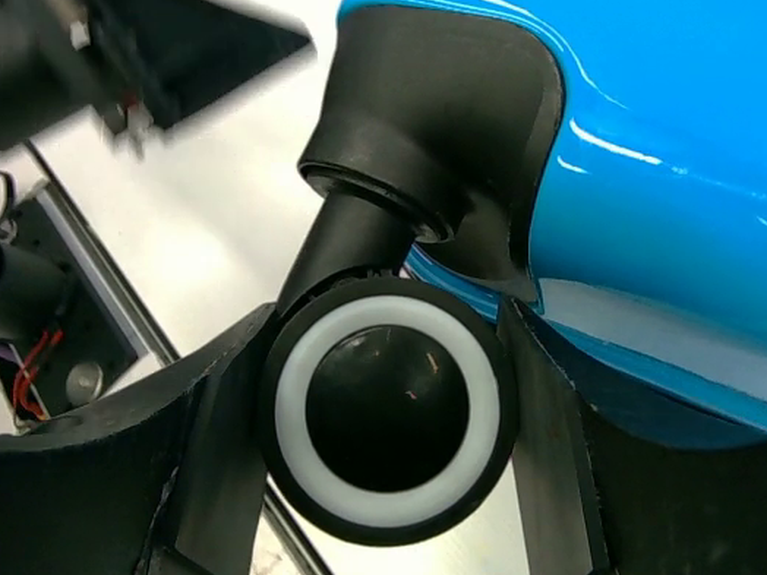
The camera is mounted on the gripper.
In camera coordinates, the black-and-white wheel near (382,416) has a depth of 11 centimetres.
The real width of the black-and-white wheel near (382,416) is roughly 5 centimetres.
